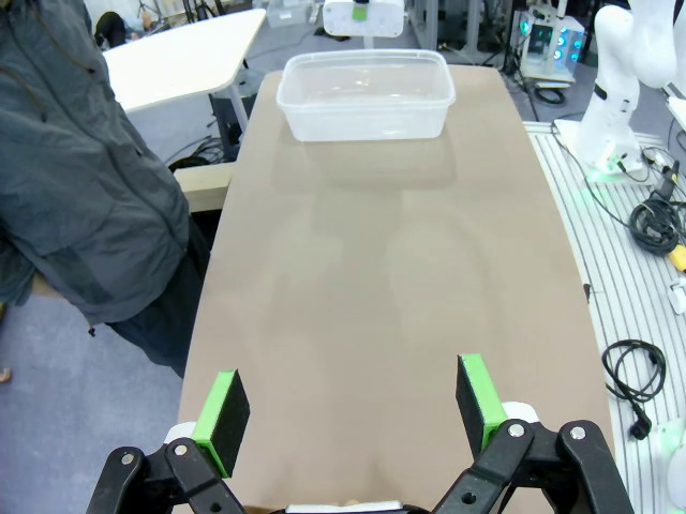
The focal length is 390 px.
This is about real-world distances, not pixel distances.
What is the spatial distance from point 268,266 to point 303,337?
13.4 cm

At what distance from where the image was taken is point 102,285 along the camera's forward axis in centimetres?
58.0

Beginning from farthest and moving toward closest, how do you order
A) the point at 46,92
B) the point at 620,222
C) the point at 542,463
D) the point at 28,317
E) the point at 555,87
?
the point at 555,87
the point at 28,317
the point at 620,222
the point at 46,92
the point at 542,463

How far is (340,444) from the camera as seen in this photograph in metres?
0.447

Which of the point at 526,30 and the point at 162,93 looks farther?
the point at 526,30

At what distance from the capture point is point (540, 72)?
2.354 metres

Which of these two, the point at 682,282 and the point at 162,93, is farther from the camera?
the point at 162,93

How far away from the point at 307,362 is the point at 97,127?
1.585 ft

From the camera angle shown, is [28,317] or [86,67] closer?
[86,67]

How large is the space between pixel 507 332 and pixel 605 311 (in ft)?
1.027

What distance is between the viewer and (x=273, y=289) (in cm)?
57.4

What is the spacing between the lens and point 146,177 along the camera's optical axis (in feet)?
2.048

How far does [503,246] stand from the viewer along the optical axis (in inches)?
23.02

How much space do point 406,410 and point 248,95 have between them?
1572 mm

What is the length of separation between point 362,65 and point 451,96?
0.241 m

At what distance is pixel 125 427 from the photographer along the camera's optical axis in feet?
4.396

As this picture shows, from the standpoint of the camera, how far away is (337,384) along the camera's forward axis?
1.607 feet

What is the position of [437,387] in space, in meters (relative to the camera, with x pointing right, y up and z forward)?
(0.119, -0.161, 0.477)

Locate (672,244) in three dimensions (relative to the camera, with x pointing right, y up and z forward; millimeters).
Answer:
(743, 41, 664)

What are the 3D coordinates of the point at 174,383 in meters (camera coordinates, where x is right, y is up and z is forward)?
(-0.702, -0.496, 1.438)

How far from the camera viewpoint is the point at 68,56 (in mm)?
400

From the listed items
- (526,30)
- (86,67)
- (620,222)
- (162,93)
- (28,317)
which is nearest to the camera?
(86,67)

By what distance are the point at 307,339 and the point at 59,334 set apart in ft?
5.818
